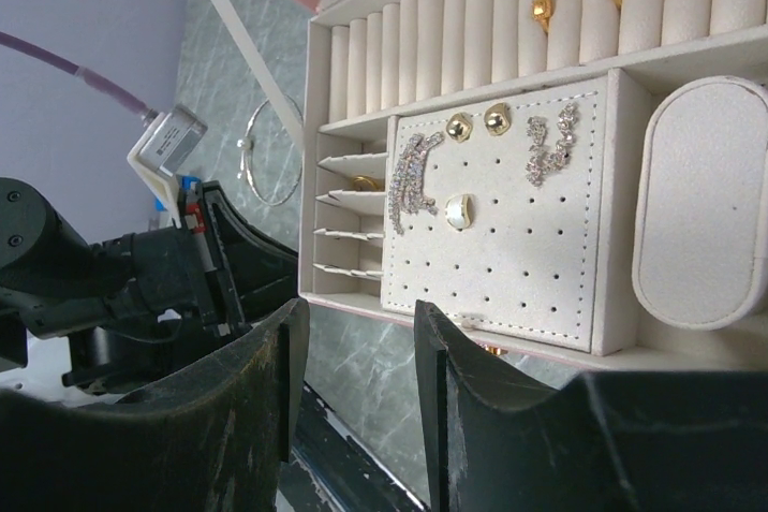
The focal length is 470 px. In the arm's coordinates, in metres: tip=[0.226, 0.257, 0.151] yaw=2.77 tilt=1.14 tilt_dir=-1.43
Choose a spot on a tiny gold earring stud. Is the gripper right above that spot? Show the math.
Tiny gold earring stud: at (499, 122)
Where the gripper would land: (480, 302)
Offset right in the image ≈ 0.010 m
Offset up in the image ≈ 0.074 m
Image right, in the arm's axes = (cos(yaw), sin(yaw)) = (cos(2.77), sin(2.77)) = (-0.932, 0.363)
Image up, in the arm's axes = (-sin(yaw), cos(yaw)) = (-0.363, -0.932)
Move = offset right · image right + offset up · image up = 0.010 · (-0.932, 0.363) + 0.074 · (-0.363, -0.932) = (-0.036, -0.065) m
Goal = tip + move = (0.226, 0.257) + (-0.036, -0.065) = (0.190, 0.192) m
Distance to move = √((-0.036)² + (-0.065)²) = 0.074 m
Lined up (within 0.02 m)? 0.074 ≥ 0.02, so no
